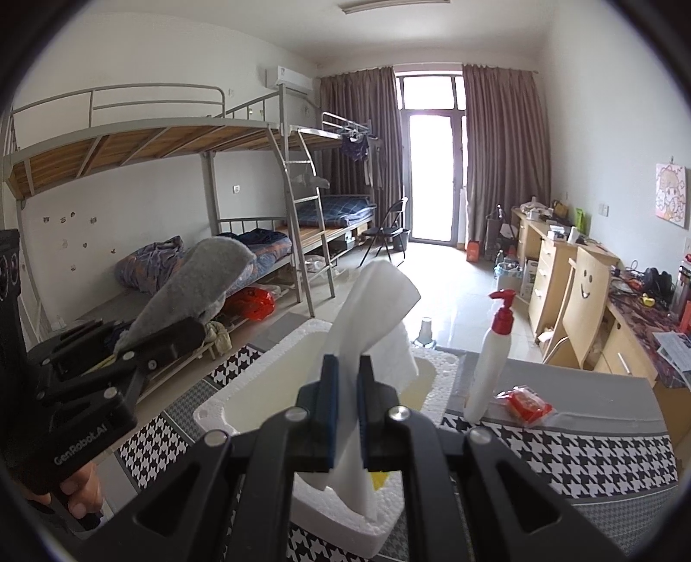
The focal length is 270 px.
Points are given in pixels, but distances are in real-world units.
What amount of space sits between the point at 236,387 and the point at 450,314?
200.8 cm

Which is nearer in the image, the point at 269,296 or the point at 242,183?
the point at 269,296

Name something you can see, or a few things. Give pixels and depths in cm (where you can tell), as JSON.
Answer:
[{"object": "black-and-white houndstooth table cover", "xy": [583, 450]}, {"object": "small red wrapped packet", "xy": [525, 402], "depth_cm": 30.5}, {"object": "white foam box", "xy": [295, 362], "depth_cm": 26.3}]

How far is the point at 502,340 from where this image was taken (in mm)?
271

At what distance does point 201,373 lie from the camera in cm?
141.4

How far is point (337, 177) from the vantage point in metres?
3.686

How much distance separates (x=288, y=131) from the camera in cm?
167.6

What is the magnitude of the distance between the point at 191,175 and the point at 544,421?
2.716 m

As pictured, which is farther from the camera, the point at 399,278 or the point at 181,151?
the point at 181,151

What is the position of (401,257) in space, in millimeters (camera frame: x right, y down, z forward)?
(665, -464, 3146)

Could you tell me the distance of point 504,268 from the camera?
2.123 meters

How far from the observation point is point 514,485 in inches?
1.78

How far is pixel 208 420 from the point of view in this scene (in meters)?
0.167

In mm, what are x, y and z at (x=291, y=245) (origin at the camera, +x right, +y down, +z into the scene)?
(-419, -380, 1964)

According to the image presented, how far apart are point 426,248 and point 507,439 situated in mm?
3388

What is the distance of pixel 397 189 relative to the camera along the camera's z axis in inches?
131.67

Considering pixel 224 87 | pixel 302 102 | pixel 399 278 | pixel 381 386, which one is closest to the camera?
pixel 381 386

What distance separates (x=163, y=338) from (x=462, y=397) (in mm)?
398
